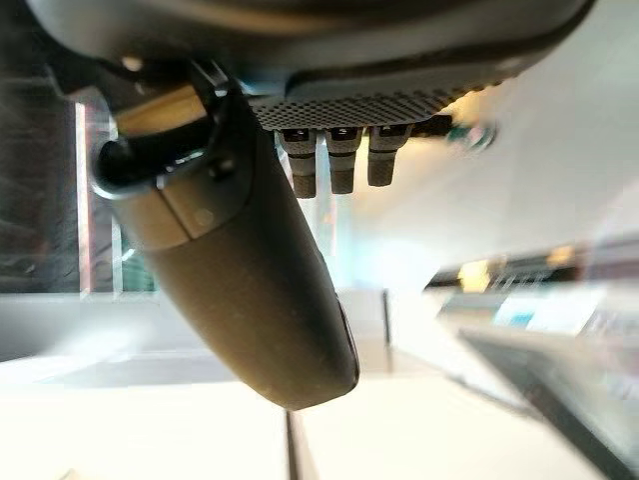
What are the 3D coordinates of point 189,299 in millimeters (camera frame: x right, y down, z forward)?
(-28, 11, 66)

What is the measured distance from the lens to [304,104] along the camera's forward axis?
70 mm

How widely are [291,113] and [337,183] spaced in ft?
0.31

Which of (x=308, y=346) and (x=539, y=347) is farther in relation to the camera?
(x=539, y=347)

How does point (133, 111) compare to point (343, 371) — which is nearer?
point (133, 111)

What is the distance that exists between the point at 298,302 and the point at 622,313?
0.27 m

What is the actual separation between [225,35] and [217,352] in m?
0.07

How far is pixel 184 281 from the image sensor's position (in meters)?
0.06

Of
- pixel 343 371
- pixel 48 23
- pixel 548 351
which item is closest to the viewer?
pixel 48 23

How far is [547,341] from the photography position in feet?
0.93

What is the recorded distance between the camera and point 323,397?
103mm

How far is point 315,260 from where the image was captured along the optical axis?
0.270ft

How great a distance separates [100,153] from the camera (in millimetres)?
53

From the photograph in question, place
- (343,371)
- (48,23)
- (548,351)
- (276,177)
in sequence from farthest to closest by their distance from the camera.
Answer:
(548,351)
(343,371)
(276,177)
(48,23)

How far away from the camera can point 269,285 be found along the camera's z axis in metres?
0.07

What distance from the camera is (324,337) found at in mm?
91

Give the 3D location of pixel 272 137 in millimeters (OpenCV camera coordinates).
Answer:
(-18, -44, 118)

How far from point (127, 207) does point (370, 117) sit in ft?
0.20

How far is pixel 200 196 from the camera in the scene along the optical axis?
55mm

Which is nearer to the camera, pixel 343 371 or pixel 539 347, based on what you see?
pixel 343 371

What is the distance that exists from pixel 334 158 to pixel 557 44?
106 millimetres

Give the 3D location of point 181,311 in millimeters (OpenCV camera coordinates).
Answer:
(-32, 14, 71)
